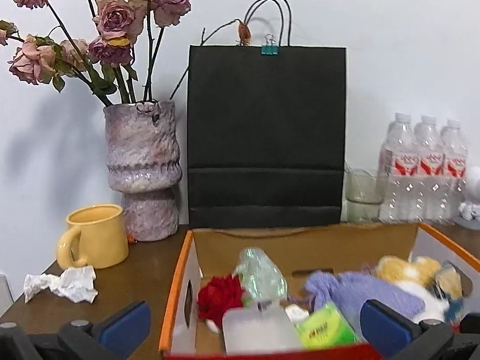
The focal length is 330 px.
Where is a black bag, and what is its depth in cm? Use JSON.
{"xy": [266, 120], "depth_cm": 50.3}
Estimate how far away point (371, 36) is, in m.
0.55
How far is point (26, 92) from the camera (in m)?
0.57
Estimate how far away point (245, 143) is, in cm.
51.3
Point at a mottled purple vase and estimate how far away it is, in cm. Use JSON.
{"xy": [143, 148], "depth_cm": 49.8}
